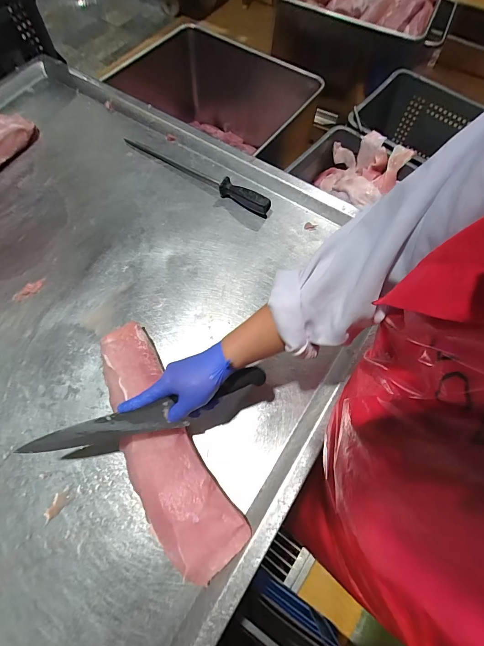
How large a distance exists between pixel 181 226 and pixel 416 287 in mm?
558

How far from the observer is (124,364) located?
0.540 meters

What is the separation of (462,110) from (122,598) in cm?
159.9

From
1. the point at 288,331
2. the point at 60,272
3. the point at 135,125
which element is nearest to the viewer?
the point at 288,331

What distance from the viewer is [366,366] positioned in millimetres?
413

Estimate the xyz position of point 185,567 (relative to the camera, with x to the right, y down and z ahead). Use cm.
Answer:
(-7.8, 33.7, 43.6)

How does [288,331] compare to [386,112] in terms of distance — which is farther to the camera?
[386,112]

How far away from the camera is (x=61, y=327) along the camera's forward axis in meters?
0.611

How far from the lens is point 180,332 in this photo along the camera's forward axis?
610mm

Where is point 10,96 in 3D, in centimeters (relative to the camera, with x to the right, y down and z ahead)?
(-59.5, -58.1, 81.4)

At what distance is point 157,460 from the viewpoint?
48.1cm

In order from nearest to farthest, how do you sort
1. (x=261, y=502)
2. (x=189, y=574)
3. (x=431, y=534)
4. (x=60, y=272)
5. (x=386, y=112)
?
(x=431, y=534), (x=189, y=574), (x=261, y=502), (x=60, y=272), (x=386, y=112)

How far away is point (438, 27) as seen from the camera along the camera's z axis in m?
1.662

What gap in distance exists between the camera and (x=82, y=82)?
0.834 metres

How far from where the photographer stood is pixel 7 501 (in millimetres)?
508

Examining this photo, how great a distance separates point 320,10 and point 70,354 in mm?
1919

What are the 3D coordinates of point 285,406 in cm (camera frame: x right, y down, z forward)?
(7.6, 14.7, 55.6)

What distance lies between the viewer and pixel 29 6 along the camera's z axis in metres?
0.822

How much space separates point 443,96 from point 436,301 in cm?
132.7

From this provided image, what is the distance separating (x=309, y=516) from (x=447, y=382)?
0.518 m

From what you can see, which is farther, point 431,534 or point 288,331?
point 288,331

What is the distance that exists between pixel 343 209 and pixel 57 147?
27.36 inches

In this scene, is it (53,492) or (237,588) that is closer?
(237,588)
